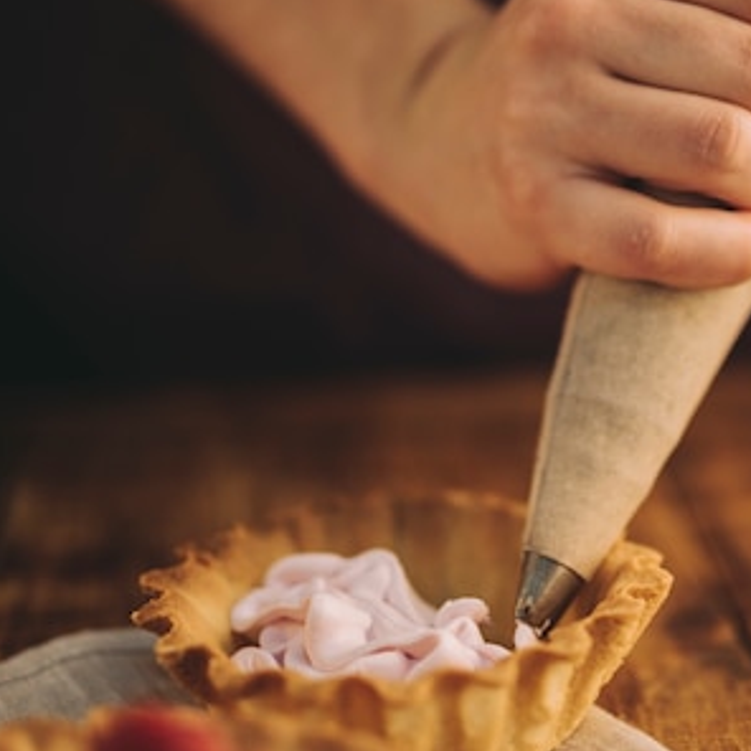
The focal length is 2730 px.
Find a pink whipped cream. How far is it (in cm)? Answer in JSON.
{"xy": [359, 620], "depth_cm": 59.7}
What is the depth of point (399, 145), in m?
0.74
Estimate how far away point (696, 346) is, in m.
0.65
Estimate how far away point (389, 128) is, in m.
0.75
